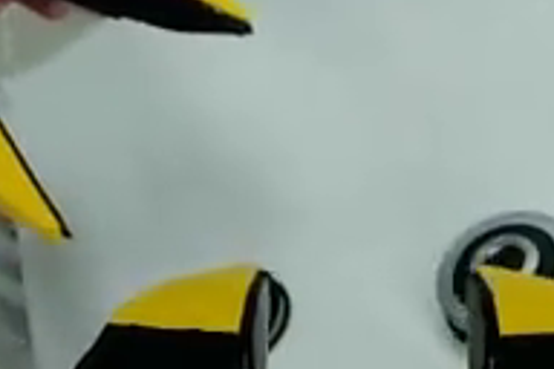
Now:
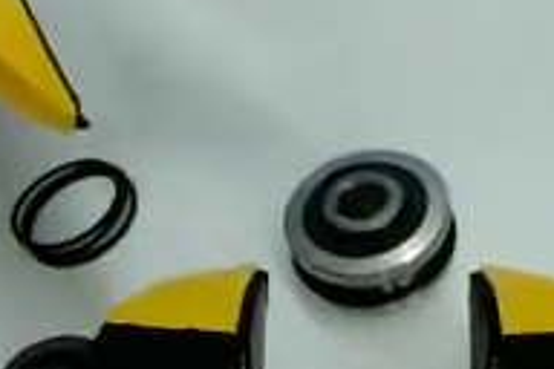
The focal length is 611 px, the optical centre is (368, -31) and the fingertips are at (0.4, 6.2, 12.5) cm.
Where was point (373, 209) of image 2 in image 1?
[516, 264]
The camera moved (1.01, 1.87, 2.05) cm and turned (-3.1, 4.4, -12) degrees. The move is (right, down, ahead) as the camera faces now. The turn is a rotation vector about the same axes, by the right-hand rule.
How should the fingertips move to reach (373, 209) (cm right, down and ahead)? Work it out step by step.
In image 1: (516, 264)
Lens distortion: too large to triangulate
Depth by eye: about 14.2 cm
Right of the camera: about 0.1 cm
Down from the camera: about 5.9 cm
Offset = (right, down, depth) - fingertips = (0.1, 5.9, 14.2) - (0.4, 6.2, 12.5) = (-0.3, -0.3, 1.7) cm
If I closed now, would that point be between the fingertips? no
